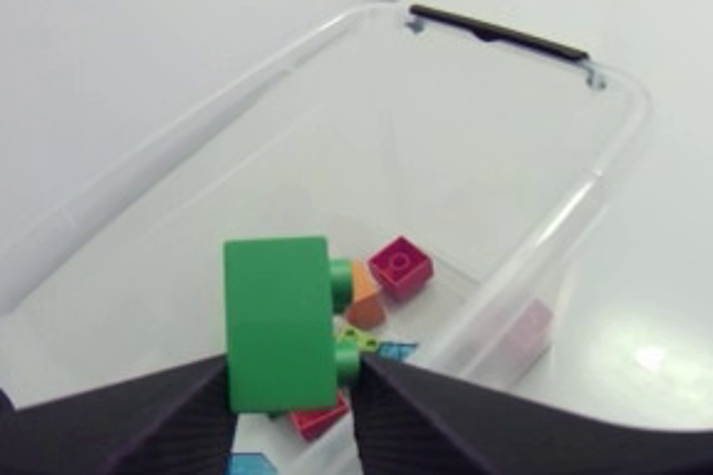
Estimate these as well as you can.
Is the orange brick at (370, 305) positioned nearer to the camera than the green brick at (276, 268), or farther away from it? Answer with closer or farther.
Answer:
farther
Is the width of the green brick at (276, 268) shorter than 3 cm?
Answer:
yes
